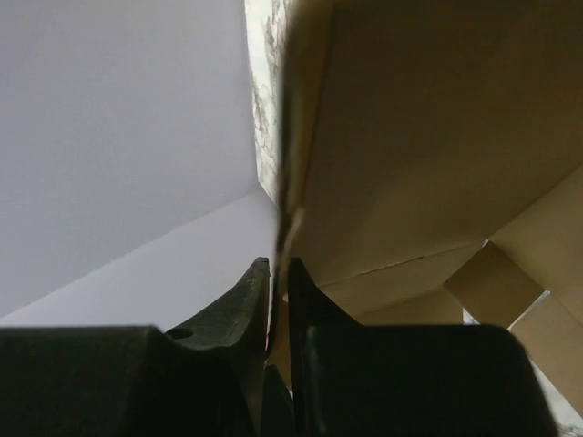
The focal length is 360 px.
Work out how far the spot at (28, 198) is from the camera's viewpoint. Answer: 57 cm.
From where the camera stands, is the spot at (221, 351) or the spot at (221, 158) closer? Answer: The spot at (221, 351).
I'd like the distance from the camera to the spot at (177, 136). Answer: 65 cm.
